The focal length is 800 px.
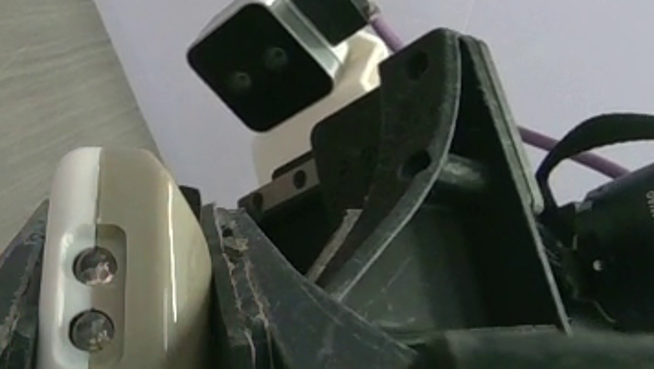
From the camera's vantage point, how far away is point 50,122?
2.139 ft

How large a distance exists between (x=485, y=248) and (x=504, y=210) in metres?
0.010

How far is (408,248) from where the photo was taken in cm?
18.7

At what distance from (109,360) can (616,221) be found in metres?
0.202

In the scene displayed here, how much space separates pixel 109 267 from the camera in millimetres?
93

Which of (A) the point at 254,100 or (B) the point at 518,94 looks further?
(B) the point at 518,94

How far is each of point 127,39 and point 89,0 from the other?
64mm

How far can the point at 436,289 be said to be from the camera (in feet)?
0.621

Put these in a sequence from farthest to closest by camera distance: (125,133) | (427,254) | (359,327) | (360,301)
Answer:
(125,133) → (427,254) → (360,301) → (359,327)

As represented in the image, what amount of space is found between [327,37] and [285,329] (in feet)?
0.628

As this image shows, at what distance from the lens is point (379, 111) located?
23.0 cm

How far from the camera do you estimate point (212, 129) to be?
0.862 meters

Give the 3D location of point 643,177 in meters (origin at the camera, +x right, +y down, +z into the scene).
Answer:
(0.092, -0.003, 0.261)

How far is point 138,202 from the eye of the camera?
9.8cm

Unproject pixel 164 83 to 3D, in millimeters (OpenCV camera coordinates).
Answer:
(-178, -111, 853)

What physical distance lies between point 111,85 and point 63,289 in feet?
2.382

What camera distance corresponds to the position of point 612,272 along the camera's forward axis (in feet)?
0.841

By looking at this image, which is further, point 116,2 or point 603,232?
point 116,2

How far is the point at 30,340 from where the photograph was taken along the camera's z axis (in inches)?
3.33

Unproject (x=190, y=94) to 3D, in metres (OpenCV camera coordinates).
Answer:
(-0.150, -0.098, 0.854)

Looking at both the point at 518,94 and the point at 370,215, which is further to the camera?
the point at 518,94

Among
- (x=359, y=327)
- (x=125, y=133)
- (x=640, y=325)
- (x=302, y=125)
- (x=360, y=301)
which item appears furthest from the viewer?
(x=125, y=133)

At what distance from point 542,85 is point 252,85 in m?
0.592
